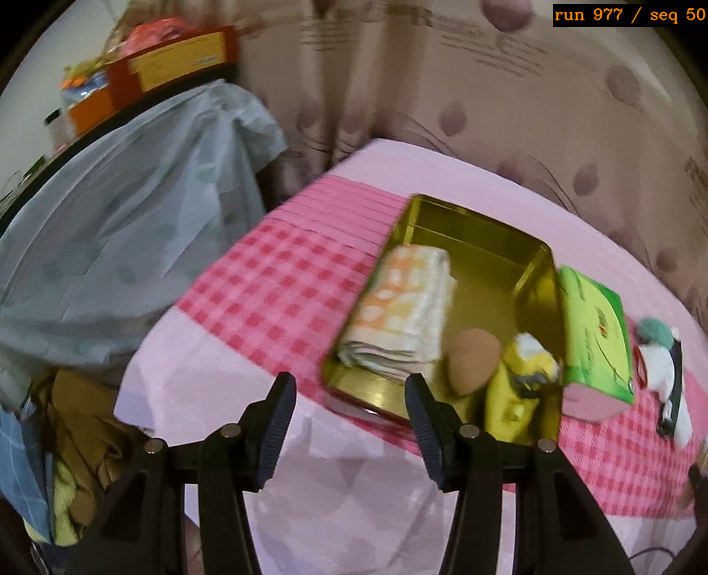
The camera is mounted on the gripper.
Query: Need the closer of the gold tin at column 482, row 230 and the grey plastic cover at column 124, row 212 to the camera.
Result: The gold tin.
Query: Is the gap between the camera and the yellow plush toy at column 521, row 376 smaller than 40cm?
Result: Yes.
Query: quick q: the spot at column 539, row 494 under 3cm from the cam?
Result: No.
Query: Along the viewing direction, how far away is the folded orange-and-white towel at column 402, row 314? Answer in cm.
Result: Around 20.5cm.
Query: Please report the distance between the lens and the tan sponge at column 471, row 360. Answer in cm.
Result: Around 18.4cm.
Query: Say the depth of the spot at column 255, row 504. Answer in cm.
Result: Around 14.6cm.
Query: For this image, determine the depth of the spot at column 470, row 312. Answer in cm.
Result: Around 25.3cm.
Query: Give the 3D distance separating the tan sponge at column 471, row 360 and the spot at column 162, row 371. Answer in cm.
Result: Around 26.4cm.
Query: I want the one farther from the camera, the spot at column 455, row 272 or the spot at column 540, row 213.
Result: The spot at column 540, row 213.
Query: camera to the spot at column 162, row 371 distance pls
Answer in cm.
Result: Around 20.2cm.
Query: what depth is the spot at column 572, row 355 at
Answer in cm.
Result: Around 15.5cm.
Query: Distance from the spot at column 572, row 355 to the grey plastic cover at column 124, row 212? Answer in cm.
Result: Around 77.2cm.
